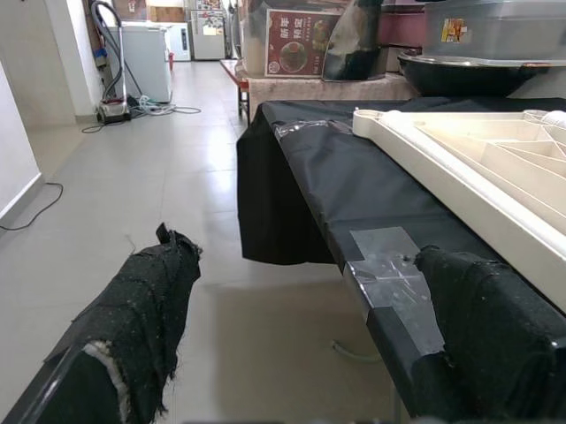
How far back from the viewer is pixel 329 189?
0.42 metres

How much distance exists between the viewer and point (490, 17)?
0.80 metres

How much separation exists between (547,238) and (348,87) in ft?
3.03

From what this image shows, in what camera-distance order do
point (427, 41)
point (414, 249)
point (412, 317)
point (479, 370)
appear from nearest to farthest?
point (479, 370) < point (412, 317) < point (414, 249) < point (427, 41)

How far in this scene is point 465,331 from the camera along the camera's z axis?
3.13 inches

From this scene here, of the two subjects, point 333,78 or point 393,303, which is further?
point 333,78

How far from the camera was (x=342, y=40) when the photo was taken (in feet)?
3.48

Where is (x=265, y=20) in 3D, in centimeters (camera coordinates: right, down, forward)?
(-5.7, -54.1, 102.1)

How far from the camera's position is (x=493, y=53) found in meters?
0.82

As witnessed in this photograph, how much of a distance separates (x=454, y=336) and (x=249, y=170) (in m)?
0.82

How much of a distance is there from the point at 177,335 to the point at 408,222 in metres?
0.31

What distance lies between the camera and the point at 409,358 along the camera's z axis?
21.8cm

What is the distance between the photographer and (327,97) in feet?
3.65

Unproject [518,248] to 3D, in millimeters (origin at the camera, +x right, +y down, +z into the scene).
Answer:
(191, 31, 294)

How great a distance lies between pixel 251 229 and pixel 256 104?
0.38 metres

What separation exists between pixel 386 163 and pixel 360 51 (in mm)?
728

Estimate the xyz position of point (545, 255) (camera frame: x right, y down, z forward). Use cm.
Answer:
(19.7, 3.4, 27.3)

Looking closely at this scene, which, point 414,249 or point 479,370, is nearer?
point 479,370

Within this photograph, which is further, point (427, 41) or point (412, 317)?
point (427, 41)

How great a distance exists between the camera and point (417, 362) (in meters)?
0.09

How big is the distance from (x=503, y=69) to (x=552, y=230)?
2.238ft

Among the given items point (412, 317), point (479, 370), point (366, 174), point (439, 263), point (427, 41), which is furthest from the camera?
point (427, 41)

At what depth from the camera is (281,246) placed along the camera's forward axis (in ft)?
3.17
